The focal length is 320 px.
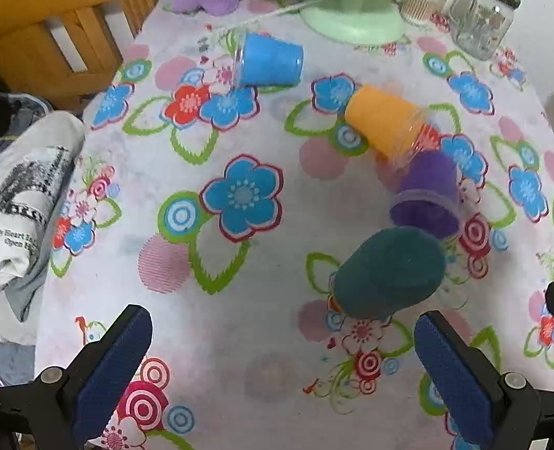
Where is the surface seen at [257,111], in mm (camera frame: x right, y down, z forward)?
(-24, -137, 368)

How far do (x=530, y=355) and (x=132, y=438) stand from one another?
440 millimetres

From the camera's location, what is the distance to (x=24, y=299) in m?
0.420

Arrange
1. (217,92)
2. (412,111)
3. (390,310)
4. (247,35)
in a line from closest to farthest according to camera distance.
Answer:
1. (390,310)
2. (412,111)
3. (247,35)
4. (217,92)

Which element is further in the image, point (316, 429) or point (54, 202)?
point (54, 202)

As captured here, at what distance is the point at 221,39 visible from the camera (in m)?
0.419

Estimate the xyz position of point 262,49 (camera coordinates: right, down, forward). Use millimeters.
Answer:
(-17, -201, 328)

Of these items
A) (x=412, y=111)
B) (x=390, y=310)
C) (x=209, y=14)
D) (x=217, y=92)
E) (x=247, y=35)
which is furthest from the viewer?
(x=209, y=14)

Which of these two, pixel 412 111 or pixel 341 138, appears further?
pixel 341 138

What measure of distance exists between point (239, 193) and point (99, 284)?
0.178 metres

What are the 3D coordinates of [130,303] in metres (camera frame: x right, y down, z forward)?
(-0.145, 0.078, 0.287)

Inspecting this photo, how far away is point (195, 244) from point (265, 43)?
0.241 m

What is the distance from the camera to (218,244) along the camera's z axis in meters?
0.310

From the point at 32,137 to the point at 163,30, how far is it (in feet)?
1.159

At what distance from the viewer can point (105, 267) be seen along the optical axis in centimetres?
29.9

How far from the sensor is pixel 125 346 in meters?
0.090

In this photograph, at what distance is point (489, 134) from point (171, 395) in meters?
0.503

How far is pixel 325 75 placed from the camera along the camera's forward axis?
1.284 ft

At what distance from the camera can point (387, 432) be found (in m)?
0.245

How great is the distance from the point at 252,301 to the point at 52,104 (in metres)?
0.864

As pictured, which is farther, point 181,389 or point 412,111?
point 412,111

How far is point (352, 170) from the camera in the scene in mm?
340

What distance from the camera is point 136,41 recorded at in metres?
0.425
